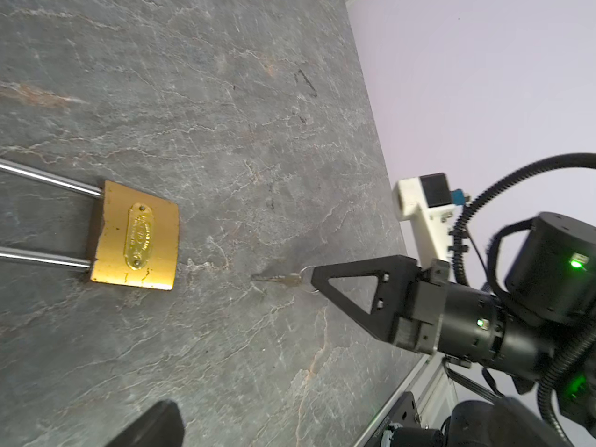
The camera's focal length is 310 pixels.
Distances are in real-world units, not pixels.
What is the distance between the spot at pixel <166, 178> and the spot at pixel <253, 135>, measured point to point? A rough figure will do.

114 mm

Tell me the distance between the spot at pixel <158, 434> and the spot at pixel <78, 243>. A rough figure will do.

140 mm

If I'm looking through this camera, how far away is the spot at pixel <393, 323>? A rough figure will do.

232 mm

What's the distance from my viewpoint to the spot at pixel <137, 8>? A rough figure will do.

265 mm

